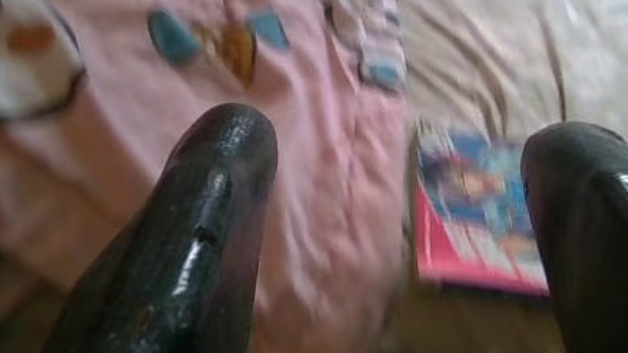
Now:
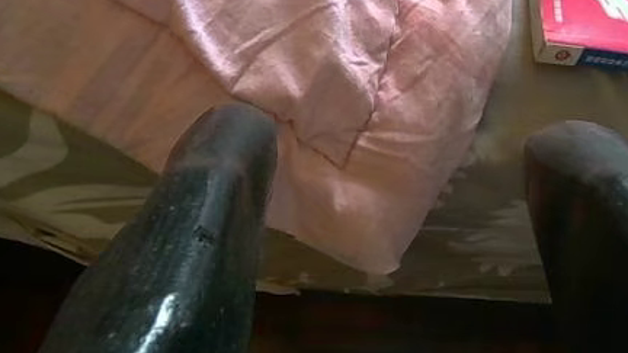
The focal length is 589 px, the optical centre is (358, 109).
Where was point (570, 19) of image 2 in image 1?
[436, 260]
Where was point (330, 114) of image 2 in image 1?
[286, 320]
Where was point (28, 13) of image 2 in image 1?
hidden
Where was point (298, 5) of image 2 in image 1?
[269, 251]
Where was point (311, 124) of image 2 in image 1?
[274, 327]
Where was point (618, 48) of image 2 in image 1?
[465, 279]
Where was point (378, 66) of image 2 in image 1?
[317, 289]
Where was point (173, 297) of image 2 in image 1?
on the gripper
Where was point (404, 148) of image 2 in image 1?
[332, 344]
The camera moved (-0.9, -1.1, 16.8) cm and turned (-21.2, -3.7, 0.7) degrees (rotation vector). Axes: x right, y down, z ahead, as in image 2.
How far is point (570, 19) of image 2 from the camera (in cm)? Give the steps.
Match in image 1: (436, 260)
Lens distortion: small
With the camera's turn undone = (436, 260) rotated by (21.2, 3.7, -0.7) degrees = (474, 38)
Disparity in x = 474 - 570 = -96 px
Pixels from centre = 474 - 358 = 116 px
Depth = (focal length × move right - pixels from centre × move ahead) / disparity = (589 × (-0.9) - 116 × 16.8) / (-96) = (-530.1 - 1948.8) / (-96) = -2478.9 / (-96) = 25.8 cm
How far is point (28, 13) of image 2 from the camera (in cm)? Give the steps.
Match in image 1: hidden, so can't triangulate
Depth by eye ≈ 22.4 cm
